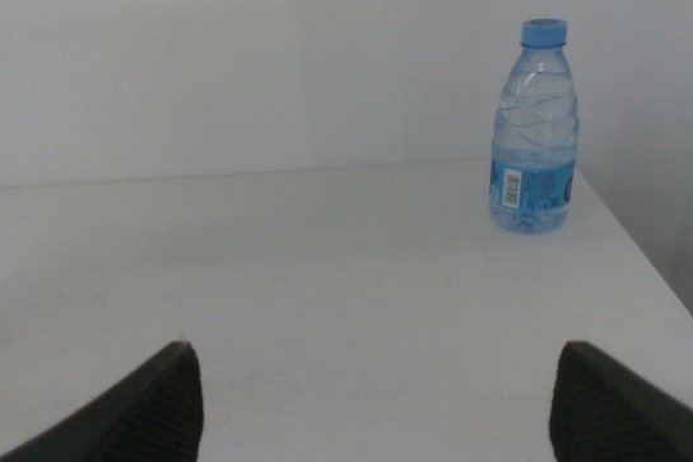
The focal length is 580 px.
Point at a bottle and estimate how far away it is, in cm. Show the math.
Pixel: (535, 119)
Endpoints: (496, 120), (577, 131)
Size in the image = sqrt((577 - 496)^2 + (131 - 120)^2) = 82 px
Physical size ≈ 6.1 cm
Distance from the camera = focal length * physical size / size in the image = 580 * 6.1 / 82 = 43.1 cm
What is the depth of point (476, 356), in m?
0.37
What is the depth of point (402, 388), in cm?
34.9
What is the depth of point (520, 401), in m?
0.34
